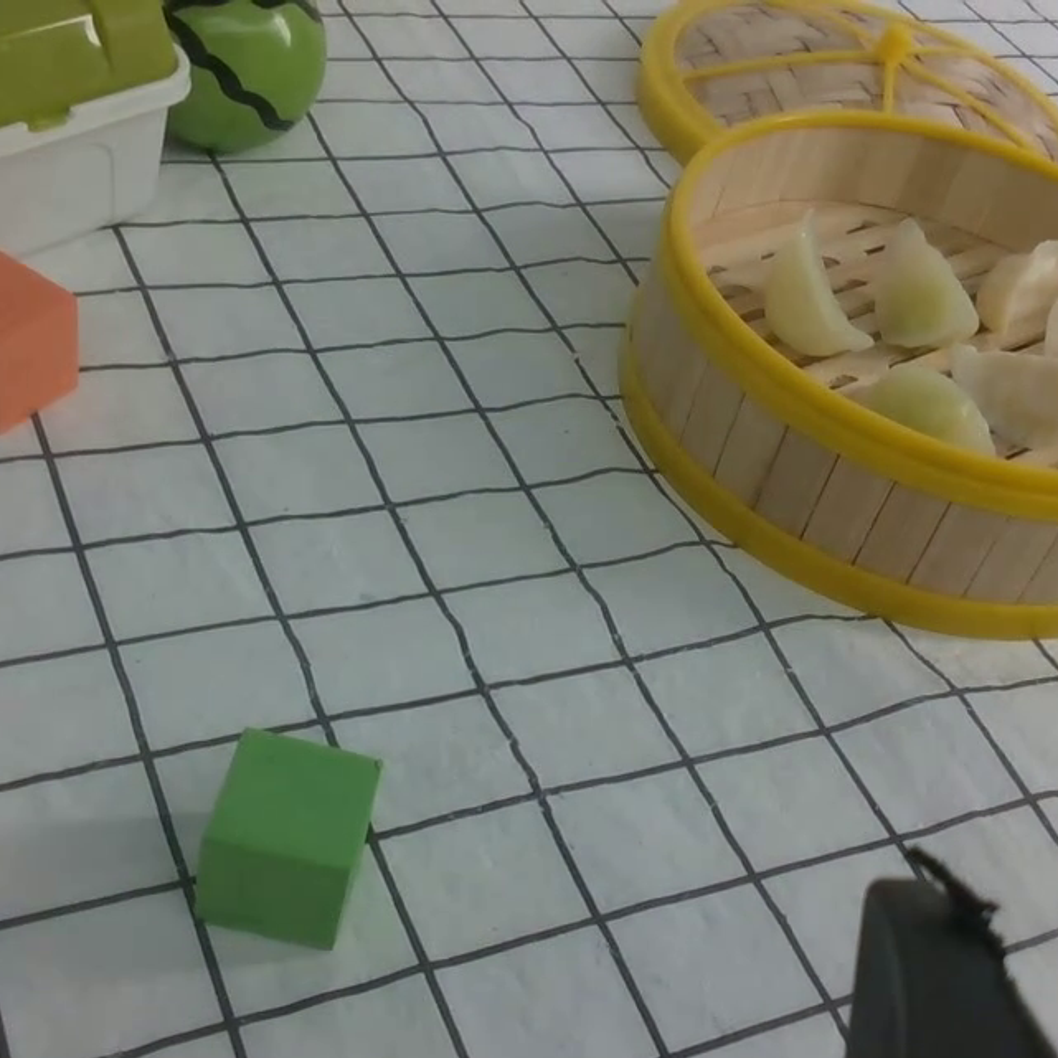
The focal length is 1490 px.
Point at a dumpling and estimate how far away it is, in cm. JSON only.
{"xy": [923, 302], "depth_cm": 54.5}
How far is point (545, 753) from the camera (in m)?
0.429
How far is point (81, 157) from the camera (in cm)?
51.1
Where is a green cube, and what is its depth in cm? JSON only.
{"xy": [299, 786], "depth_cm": 35.7}
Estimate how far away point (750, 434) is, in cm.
47.8
